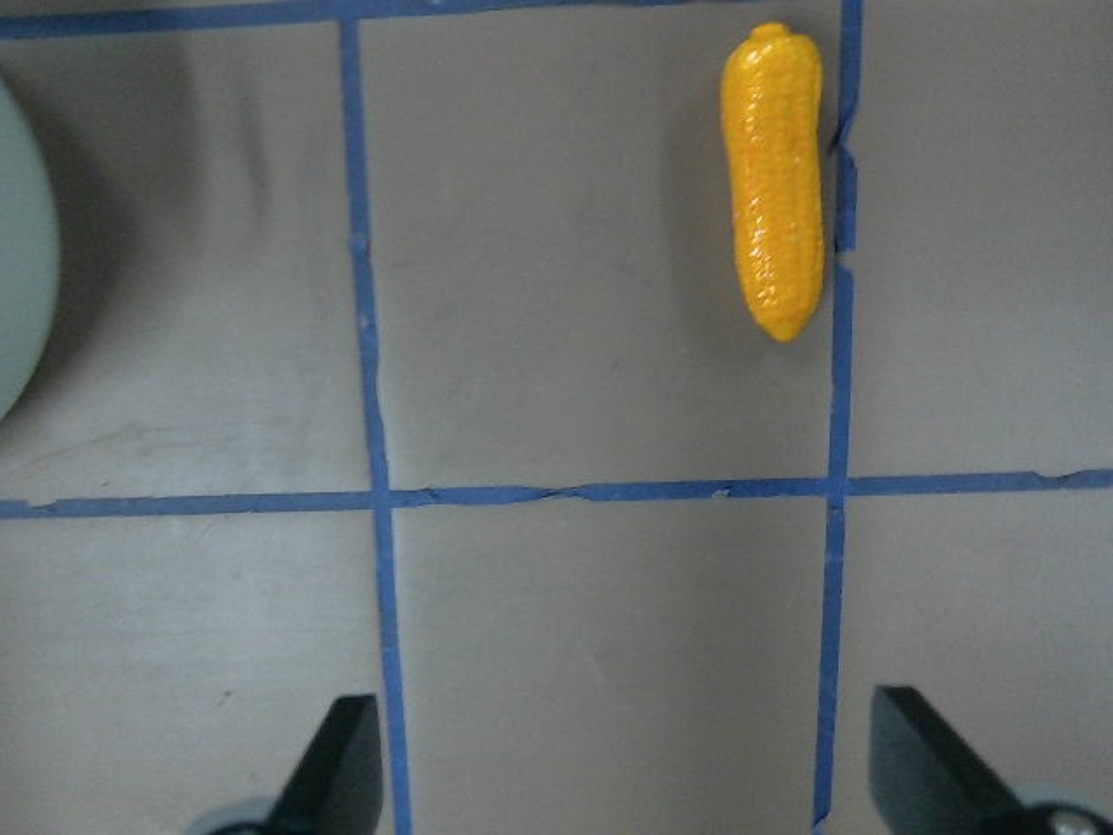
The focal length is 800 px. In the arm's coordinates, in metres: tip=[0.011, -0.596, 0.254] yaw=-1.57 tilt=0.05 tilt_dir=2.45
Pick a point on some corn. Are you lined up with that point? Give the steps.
Corn: pixel (774, 73)
Spot straight below the gripper: (601, 464)
Gap right in the image ≈ 0.075 m
Gap up in the image ≈ 0.179 m
Image right, in the arm's axes = (cos(yaw), sin(yaw)) = (cos(-1.57), sin(-1.57)) = (0.001, -1.000)
Image up, in the arm's axes = (-sin(yaw), cos(yaw)) = (1.000, 0.001)
Move = gap right * image right + gap up * image up = 0.075 * (0.001, -1.000) + 0.179 * (1.000, 0.001) = (0.179, -0.075) m
Target = tip + move = (0.011, -0.596) + (0.179, -0.075) = (0.190, -0.671) m
Distance to move = sqrt(0.179^2 + (-0.075)^2) = 0.194 m
Lined up (within 0.02 m)? 0.194 >= 0.02, so no
